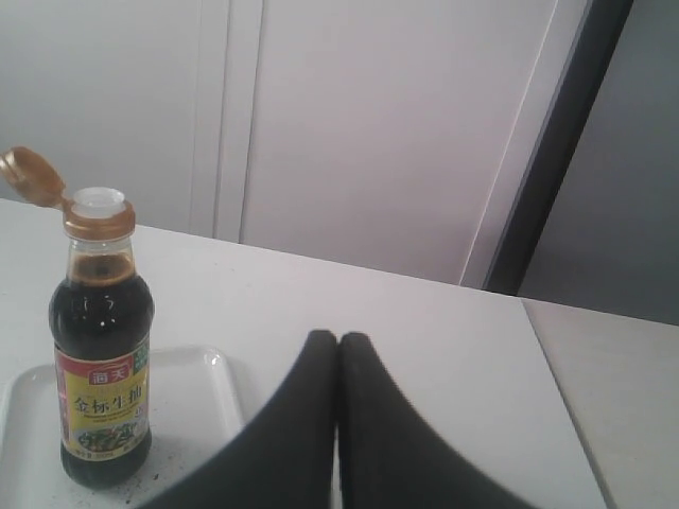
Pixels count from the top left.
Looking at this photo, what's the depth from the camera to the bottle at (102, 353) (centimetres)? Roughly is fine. 35 cm
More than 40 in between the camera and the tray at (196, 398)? nope
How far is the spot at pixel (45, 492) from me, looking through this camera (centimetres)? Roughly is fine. 40 cm
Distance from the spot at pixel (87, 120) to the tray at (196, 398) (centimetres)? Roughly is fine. 76 cm
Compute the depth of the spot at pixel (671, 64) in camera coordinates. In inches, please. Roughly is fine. 32 in
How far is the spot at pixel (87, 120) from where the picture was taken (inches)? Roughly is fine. 41 in
